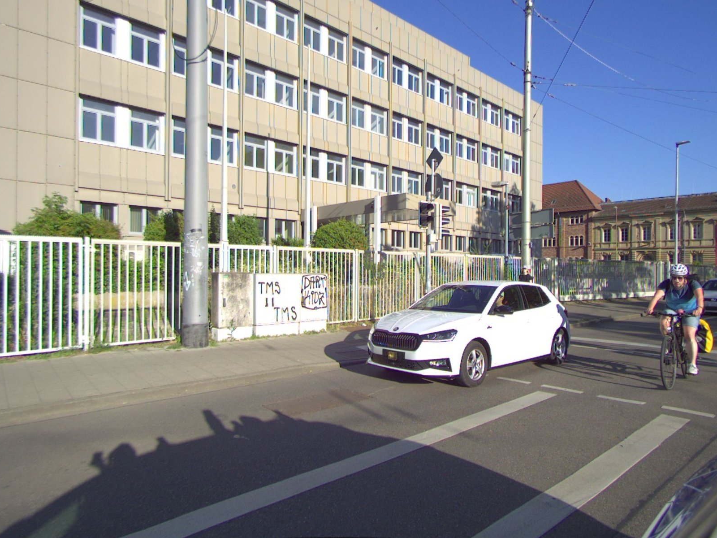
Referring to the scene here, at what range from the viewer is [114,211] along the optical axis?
23.5 meters

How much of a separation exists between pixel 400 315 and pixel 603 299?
61.7ft

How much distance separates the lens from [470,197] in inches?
1849

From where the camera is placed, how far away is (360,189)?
117ft

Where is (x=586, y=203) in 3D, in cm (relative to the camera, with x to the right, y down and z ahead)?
(3794, -1058, 7592)

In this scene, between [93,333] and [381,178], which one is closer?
[93,333]

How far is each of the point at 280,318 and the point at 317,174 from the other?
24.6 meters

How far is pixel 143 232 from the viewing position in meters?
13.5

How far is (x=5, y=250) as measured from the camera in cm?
695

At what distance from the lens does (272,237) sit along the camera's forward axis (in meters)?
29.9

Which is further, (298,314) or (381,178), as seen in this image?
(381,178)

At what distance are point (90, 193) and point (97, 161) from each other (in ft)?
5.59

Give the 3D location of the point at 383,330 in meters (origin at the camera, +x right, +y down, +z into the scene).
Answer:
(0.37, 0.87, 6.66)

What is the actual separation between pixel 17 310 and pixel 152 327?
3197 millimetres

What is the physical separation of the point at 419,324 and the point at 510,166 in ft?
169

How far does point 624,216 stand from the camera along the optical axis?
71903mm

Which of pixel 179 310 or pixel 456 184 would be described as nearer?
pixel 179 310

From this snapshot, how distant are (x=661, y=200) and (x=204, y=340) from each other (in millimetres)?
80586

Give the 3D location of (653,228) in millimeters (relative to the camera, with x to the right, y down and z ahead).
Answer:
(44420, -5874, 69082)

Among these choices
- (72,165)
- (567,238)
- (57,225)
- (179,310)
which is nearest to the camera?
(179,310)

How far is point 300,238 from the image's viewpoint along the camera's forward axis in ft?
86.9

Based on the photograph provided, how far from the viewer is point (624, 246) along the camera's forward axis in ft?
236

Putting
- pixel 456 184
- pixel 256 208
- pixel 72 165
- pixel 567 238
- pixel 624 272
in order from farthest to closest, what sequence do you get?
pixel 567 238, pixel 456 184, pixel 256 208, pixel 624 272, pixel 72 165
